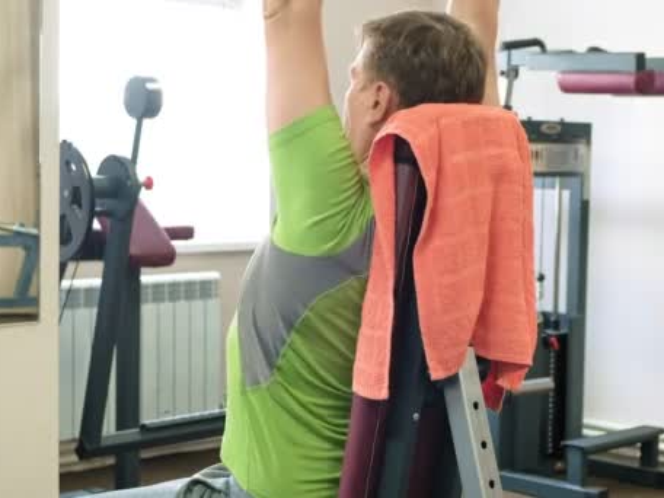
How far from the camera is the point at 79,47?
4.10 metres

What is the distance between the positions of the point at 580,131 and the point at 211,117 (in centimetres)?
148

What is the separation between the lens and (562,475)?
4.31 meters

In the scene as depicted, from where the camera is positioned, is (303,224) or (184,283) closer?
(303,224)

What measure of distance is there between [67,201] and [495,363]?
2.03m

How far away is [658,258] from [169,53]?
7.16 feet

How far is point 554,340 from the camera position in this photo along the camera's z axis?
424cm

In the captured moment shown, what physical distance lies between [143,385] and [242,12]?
1607 millimetres

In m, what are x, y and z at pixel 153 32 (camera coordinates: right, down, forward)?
(-0.70, -0.85, 4.30)

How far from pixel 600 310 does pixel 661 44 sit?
1.15 m

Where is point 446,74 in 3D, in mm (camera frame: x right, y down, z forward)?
(130, -199, 1253)

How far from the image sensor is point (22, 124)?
89.6 inches

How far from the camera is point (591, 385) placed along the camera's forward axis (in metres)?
4.82

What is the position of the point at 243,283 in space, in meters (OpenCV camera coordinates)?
(-0.11, 0.04, 1.31)

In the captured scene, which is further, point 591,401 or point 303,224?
point 591,401

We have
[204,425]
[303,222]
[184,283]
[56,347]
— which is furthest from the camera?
[184,283]

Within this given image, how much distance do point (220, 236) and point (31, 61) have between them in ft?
7.63

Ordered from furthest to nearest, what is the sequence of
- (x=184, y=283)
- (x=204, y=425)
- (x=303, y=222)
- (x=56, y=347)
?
(x=184, y=283)
(x=204, y=425)
(x=56, y=347)
(x=303, y=222)

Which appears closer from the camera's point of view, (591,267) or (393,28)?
(393,28)

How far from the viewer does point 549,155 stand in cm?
413

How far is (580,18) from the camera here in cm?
482

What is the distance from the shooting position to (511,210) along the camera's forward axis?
4.15 feet

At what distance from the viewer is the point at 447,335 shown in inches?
48.1
